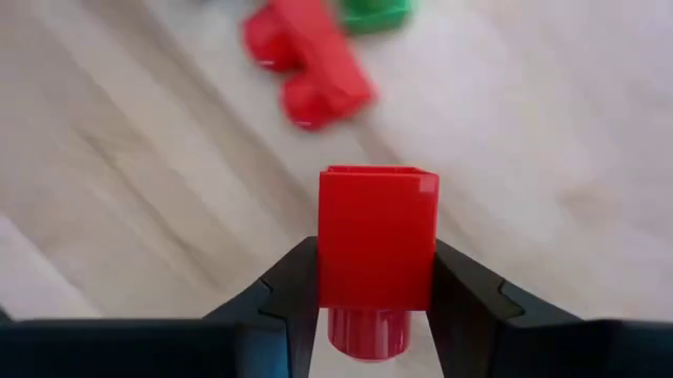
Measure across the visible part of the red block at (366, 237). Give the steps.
Actual span ≈ 3.0 cm
Opposite edges: (319, 236), (435, 239)
Span in pixels = √((435 - 319)² + (239 - 236)²) = 116 px
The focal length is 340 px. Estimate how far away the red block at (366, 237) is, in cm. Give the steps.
Depth = focal length · actual span / span in pixels = 340 · 3.0 / 116 = 8.8 cm
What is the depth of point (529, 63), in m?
0.16
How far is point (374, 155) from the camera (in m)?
0.17
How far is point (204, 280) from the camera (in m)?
0.19
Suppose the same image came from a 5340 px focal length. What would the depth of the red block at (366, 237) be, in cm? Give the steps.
Depth = focal length · actual span / span in pixels = 5340 · 3.0 / 116 = 138.1 cm
